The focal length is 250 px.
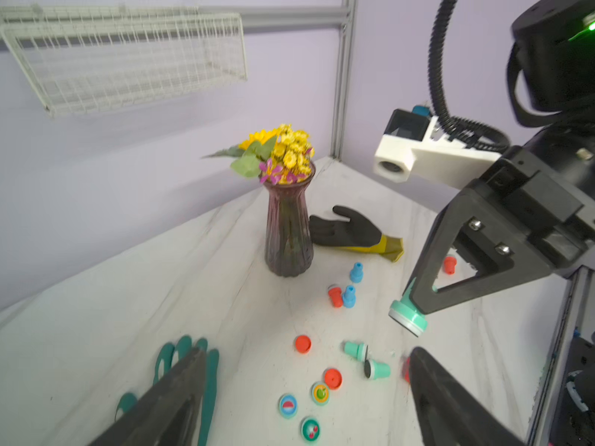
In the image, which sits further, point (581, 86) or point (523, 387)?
point (523, 387)

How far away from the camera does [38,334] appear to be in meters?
0.44

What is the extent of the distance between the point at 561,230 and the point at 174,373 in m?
0.20

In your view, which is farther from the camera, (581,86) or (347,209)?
(347,209)

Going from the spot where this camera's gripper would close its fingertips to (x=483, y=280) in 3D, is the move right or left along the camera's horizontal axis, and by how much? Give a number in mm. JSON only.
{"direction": "right", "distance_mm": 114}

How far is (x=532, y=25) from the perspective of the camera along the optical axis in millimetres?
141

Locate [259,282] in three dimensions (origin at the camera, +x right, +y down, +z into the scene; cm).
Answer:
(-7.6, 11.2, 51.2)

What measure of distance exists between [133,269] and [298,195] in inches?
15.12

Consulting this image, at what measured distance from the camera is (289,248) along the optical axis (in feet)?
1.57

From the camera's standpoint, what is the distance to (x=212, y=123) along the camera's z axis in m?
0.60

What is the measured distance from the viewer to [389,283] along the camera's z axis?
0.51m

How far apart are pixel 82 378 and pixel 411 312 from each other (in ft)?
1.59

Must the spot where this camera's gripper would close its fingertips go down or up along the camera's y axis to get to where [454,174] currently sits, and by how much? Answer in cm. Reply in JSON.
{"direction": "up", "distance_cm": 8.4}

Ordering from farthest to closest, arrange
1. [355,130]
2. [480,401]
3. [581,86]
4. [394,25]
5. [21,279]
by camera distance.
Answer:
[355,130] > [394,25] > [21,279] > [480,401] > [581,86]

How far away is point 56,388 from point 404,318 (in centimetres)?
50.0

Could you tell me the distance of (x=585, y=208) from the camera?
0.13 meters

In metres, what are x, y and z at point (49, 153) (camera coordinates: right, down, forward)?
(-0.416, -0.110, 0.443)

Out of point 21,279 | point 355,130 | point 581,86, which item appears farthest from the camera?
point 355,130

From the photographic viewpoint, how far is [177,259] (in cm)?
55.9

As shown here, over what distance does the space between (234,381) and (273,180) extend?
28.7 cm

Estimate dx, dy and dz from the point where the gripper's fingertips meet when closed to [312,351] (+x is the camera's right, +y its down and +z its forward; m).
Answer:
(0.021, 0.149, 0.318)

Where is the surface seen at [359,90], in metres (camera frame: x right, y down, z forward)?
(0.196, -0.392, 0.779)

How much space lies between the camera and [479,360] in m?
0.40

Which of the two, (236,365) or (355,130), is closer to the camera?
(236,365)

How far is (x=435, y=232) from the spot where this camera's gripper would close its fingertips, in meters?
0.14

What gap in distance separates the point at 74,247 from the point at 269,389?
1.549 feet

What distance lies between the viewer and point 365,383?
1.241 ft
